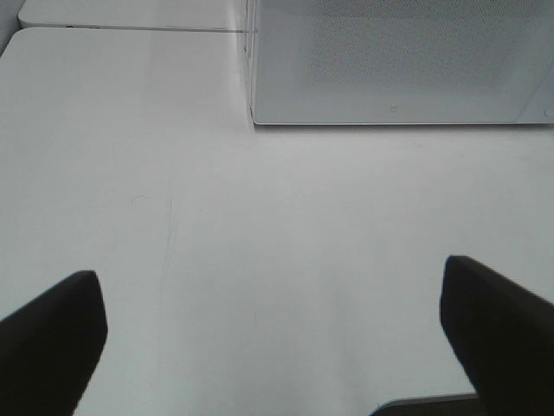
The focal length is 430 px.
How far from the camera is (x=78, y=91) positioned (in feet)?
1.92

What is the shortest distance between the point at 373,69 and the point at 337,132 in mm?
97

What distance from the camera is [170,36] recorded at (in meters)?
0.69

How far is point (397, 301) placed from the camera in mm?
416

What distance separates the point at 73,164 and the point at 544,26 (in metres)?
0.56

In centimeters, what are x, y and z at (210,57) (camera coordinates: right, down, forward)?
(-9.9, -20.2, 66.0)

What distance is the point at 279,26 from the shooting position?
0.44m

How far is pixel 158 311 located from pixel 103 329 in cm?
28.6

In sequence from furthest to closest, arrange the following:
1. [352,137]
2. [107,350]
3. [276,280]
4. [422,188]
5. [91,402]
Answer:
[352,137], [422,188], [276,280], [107,350], [91,402]

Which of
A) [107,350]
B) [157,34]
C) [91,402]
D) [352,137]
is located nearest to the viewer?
[91,402]

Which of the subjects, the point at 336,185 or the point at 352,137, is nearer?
the point at 336,185

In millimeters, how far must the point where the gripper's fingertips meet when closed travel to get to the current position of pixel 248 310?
290

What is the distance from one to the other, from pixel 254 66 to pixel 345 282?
25.5cm

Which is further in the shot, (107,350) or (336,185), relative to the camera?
(336,185)

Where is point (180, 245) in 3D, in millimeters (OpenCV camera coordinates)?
(-97, 58, 438)

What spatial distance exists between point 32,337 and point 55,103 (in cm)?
55.0

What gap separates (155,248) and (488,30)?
433 millimetres

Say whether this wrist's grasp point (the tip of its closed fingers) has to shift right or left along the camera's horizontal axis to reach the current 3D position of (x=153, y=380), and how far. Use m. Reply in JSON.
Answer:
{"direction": "left", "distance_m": 0.100}

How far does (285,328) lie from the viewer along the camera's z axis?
389 mm

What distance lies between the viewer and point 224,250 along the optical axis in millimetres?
438

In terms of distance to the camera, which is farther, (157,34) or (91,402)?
(157,34)

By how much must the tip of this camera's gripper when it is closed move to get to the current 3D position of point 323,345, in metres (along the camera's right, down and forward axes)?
(0.043, 0.107, 0.261)

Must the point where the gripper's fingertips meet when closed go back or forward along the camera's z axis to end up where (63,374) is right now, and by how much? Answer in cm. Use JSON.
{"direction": "back", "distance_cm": 2.2}

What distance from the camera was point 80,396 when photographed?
108mm

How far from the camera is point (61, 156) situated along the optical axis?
19.85 inches

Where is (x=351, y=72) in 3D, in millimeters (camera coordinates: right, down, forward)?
(90, -137, 503)

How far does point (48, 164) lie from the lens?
49.5 cm
